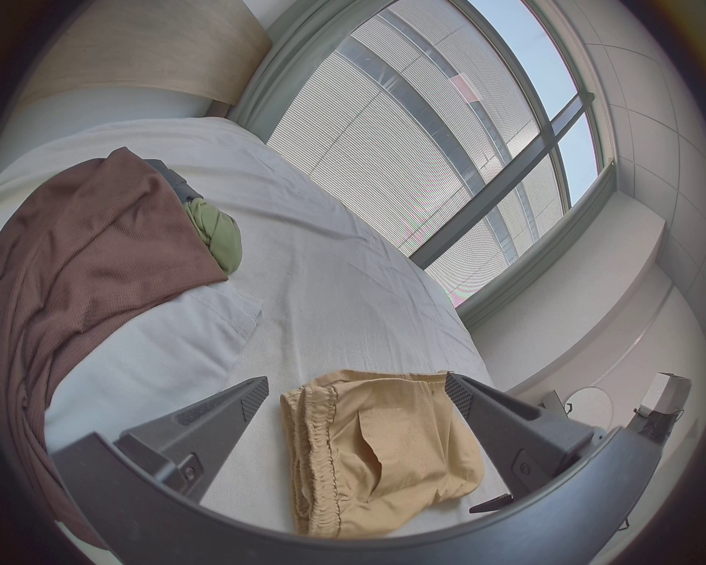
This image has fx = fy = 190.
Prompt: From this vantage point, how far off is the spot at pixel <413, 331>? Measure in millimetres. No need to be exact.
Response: 543 mm

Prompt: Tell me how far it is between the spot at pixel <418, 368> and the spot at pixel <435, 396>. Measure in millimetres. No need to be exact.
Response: 82 mm

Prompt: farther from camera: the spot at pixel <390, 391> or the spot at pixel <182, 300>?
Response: the spot at pixel <390, 391>

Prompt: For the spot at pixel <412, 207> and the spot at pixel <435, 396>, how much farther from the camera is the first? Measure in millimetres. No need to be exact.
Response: 875 mm

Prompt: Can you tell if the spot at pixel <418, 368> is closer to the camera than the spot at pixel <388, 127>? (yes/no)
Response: yes

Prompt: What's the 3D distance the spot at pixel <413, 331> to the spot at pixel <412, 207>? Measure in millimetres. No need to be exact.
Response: 995 mm

